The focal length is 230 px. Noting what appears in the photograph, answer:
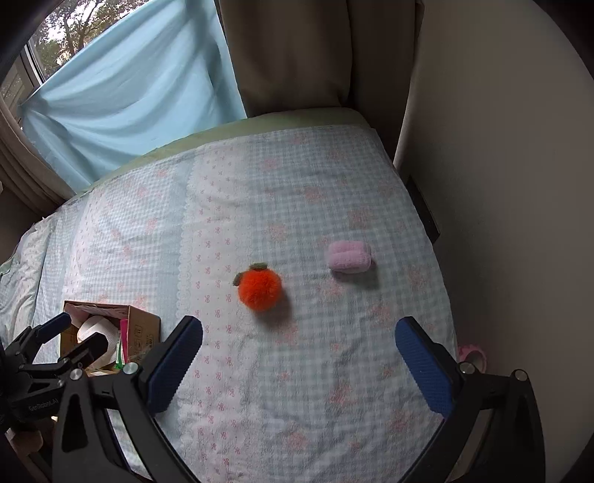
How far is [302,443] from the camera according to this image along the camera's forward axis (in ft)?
0.928

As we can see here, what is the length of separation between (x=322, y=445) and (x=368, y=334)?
0.696 ft

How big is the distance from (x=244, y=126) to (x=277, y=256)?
0.479 metres

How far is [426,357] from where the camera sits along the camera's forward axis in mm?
78

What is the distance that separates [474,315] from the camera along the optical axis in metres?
0.432

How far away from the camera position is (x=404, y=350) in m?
0.100

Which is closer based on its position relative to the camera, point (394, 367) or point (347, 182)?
point (394, 367)

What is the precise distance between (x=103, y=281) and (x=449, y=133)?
1043 mm

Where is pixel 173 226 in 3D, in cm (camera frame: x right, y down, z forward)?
(-30.5, -6.5, 50.4)

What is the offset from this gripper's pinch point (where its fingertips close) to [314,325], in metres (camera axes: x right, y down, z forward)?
(0.029, 0.086, 0.245)

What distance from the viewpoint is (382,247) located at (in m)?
0.415

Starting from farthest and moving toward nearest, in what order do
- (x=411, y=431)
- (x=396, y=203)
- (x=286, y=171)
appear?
(x=286, y=171) > (x=396, y=203) > (x=411, y=431)

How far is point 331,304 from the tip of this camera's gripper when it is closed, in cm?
26.8

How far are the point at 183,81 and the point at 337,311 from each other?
0.978 meters

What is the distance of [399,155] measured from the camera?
76.5 cm

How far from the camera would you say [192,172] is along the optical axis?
573 mm

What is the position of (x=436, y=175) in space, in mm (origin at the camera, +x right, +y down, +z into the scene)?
(418, -235, 565)

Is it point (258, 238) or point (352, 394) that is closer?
point (352, 394)

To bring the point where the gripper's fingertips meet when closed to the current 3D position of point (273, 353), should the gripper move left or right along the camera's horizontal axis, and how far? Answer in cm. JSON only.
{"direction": "left", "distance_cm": 4.2}

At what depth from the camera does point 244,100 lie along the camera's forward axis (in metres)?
0.640

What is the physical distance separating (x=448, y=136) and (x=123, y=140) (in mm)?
1321

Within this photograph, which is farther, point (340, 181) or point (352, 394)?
point (340, 181)

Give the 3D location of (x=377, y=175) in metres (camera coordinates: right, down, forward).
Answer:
(0.187, -0.182, 0.490)

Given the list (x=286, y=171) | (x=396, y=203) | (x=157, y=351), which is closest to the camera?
(x=157, y=351)

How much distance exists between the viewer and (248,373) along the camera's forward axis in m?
0.351

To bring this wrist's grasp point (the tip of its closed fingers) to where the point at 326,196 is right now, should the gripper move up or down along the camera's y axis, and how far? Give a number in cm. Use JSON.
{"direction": "up", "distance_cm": 15.8}

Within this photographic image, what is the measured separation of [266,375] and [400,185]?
1.570ft
